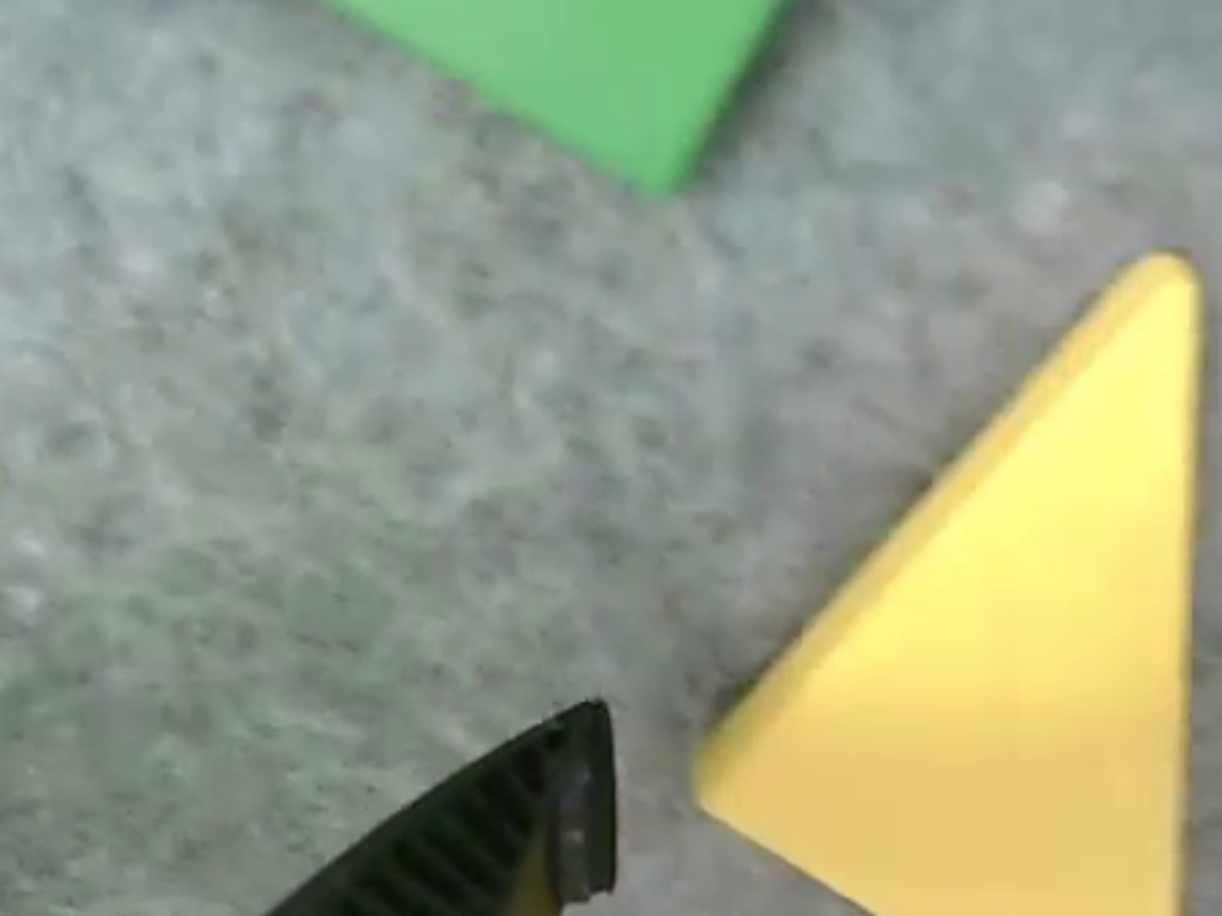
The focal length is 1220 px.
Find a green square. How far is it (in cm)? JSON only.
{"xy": [608, 20], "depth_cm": 9.7}
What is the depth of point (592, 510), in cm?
12.5
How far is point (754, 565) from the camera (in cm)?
12.8
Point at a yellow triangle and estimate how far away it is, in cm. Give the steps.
Location: (957, 752)
Edge pixels: (786, 654), (1184, 670)
Span in the image = √((1184 - 786)² + (670 - 654)²) = 398 px
Physical span ≈ 4.0 cm
Distance = focal length · physical span / span in the image = 1220 · 4.0 / 398 = 12.3 cm
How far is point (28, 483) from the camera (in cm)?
12.4
